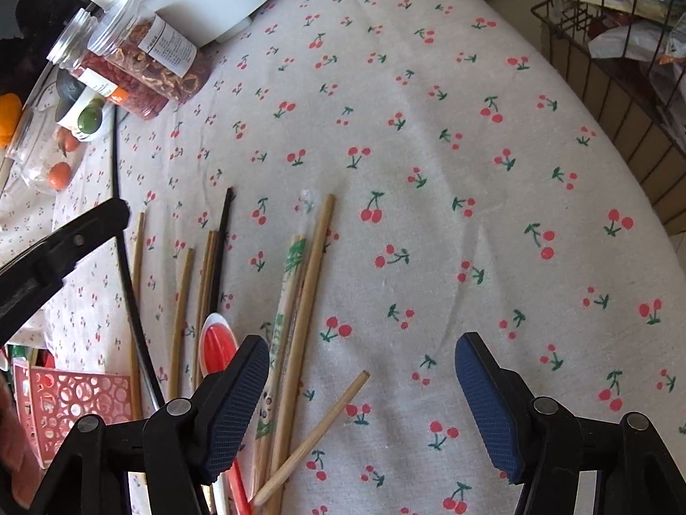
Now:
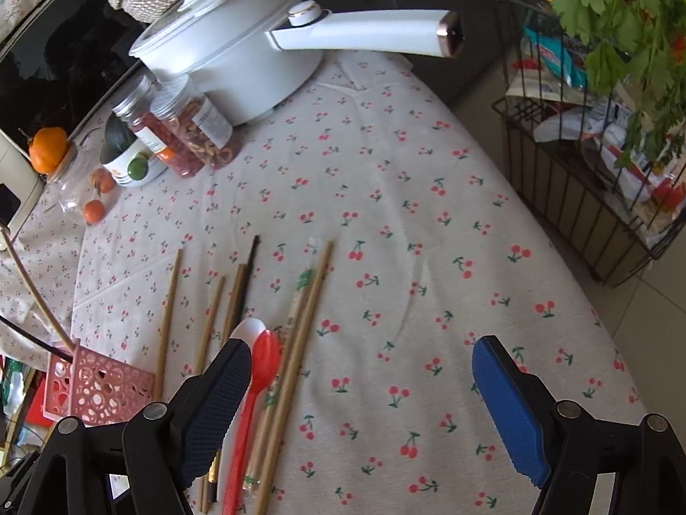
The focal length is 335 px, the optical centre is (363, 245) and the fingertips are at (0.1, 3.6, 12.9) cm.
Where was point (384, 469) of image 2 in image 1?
out of view
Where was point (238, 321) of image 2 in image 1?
[209, 314]
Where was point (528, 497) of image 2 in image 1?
out of view
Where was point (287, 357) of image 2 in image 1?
[280, 371]
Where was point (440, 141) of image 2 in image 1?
[486, 44]
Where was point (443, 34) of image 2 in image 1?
out of view
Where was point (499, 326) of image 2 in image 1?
[594, 340]
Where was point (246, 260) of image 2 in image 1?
[218, 224]
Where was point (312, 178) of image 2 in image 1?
[301, 101]
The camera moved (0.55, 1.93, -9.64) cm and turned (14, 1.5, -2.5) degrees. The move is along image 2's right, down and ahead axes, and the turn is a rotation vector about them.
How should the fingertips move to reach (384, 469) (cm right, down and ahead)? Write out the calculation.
Match in image 1: out of view, so can't triangulate
Estimated depth ≈ 18.2 cm
Right of the camera ≈ 1.4 cm
Down from the camera ≈ 14.6 cm
From the fingertips = (right, down, depth) - fingertips = (1.4, 14.6, 18.2) - (0.1, 3.6, 12.9) = (1.3, 11.0, 5.3) cm
Between the fingers? no
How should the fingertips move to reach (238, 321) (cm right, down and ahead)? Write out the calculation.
Match in image 1: (209, 314)
Lens distortion: significant, but it mostly cancels in the depth
With the camera's turn undone = (209, 314) rotated by (-14, -1.5, 2.5) degrees = (180, 399)
Shift in y = 399 - 321 = 78 px
Pixels from centre = 399 - 245 = 154 px
Depth = (focal length * move down - pixels from centre * move ahead) / shift = (335 * 1.93 - 154 * (-9.64)) / 78 = (646.55 - (-1484.56)) / 78 = 2131.11 / 78 = 27.3 cm
Right of the camera ≈ -10.9 cm
Down from the camera ≈ 6.7 cm
From the fingertips = (right, down, depth) - fingertips = (-10.9, 6.7, 27.3) - (0.1, 3.6, 12.9) = (-11.0, 3.1, 14.4) cm
Between the fingers? no
